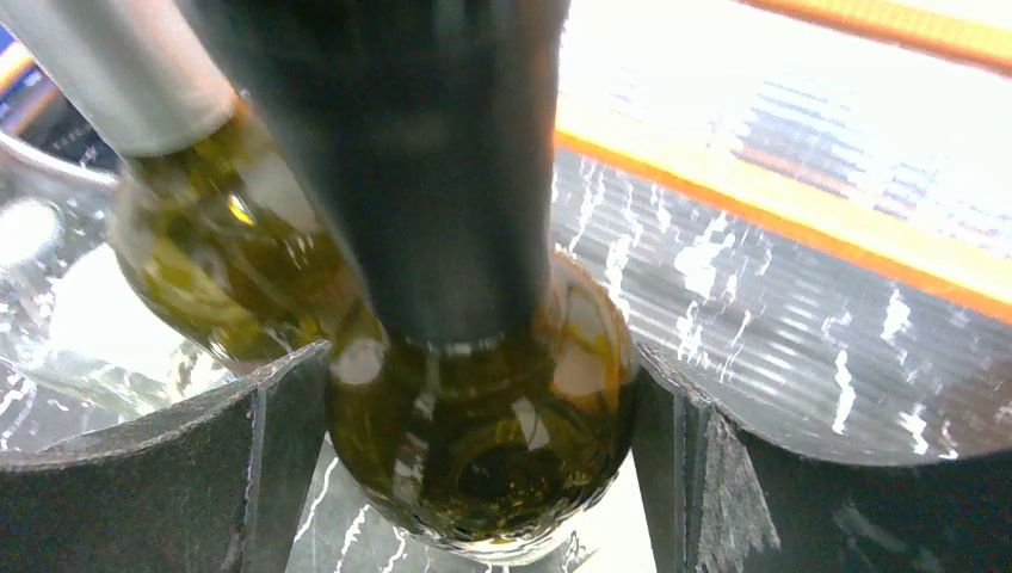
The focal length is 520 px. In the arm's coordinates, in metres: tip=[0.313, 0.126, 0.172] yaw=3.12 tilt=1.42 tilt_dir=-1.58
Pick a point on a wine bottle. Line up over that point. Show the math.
Wine bottle: pixel (402, 88)
Going straight down, the gripper lands at: (508, 473)
Gap right in the picture ~ 0.003 m
Gap up in the picture ~ -0.020 m (measured in the arm's xy plane; from this camera angle, the point appears above the landing spot)
Picture right, in the arm's axes = (cos(yaw), sin(yaw)) = (cos(3.12), sin(3.12)) = (-1.000, 0.022)
Picture up, in the arm's axes = (-sin(yaw), cos(yaw)) = (-0.022, -1.000)
Move = gap right * picture right + gap up * picture up = 0.003 * (-1.000, 0.022) + (-0.020) * (-0.022, -1.000) = (-0.003, 0.020) m
Target = tip + move = (0.313, 0.126) + (-0.003, 0.020) = (0.310, 0.146) m
Distance to move = sqrt((-0.003)**2 + 0.020**2) = 0.02022 m
Lined up already (within 0.02 m)? 0.02022 >= 0.02, so no
